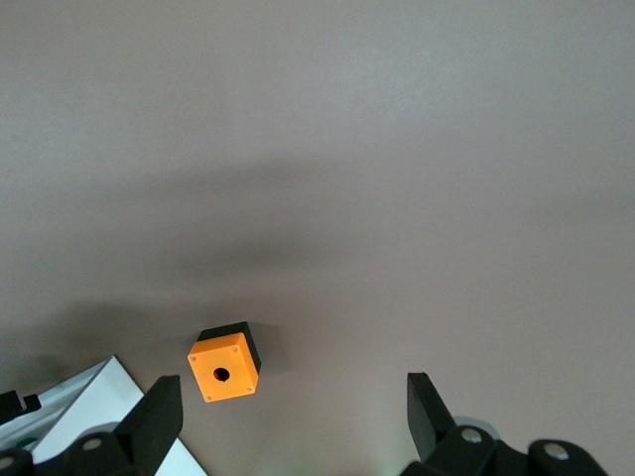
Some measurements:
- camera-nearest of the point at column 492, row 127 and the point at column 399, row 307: the point at column 492, row 127
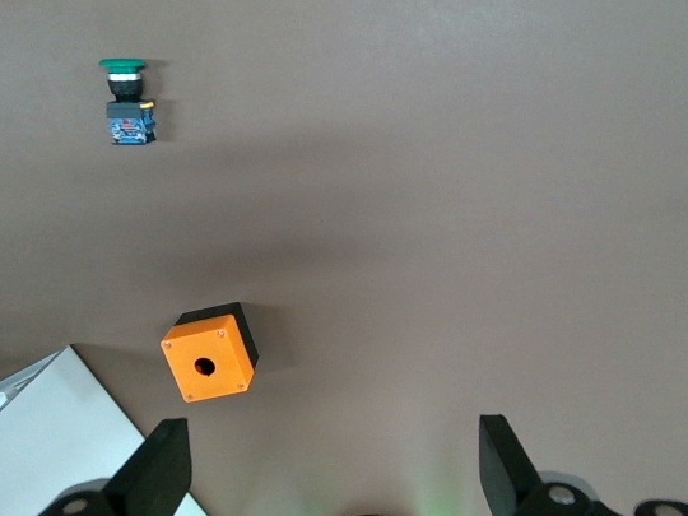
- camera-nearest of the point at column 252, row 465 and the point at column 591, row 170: the point at column 591, row 170
